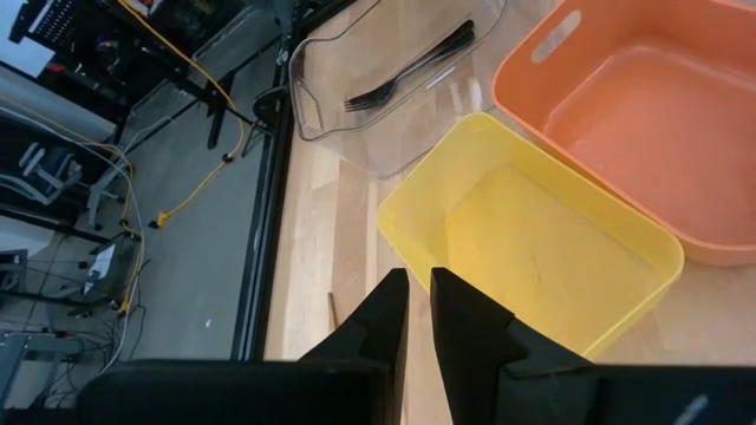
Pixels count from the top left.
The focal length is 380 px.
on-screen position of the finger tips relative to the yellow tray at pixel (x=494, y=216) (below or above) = Below
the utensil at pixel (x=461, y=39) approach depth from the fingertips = 15 inches
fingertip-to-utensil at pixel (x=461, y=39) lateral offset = Right: 3 inches
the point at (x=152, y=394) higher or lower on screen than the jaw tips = Lower
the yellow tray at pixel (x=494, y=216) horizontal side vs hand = Right
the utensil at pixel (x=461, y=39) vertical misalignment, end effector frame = Up: 4 inches
